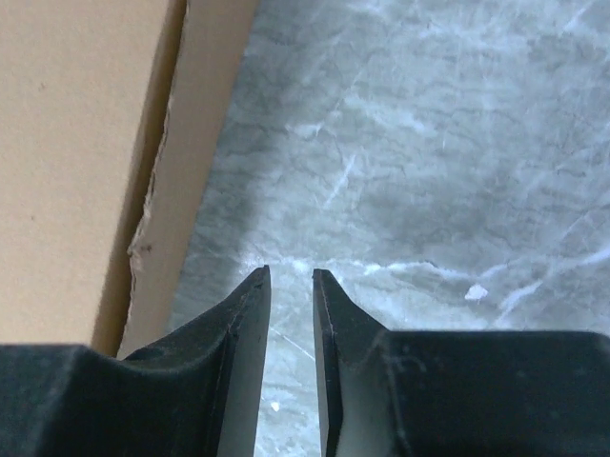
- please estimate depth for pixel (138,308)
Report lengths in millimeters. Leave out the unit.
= 185
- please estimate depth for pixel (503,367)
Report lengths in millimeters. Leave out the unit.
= 32
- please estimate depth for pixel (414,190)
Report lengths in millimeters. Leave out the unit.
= 187
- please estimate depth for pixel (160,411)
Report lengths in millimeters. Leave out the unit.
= 50
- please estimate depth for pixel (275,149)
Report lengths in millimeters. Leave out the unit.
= 200
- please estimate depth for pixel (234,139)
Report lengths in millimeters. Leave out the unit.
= 204
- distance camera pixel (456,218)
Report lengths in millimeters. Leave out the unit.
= 185
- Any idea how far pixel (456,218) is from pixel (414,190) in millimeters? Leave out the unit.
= 22
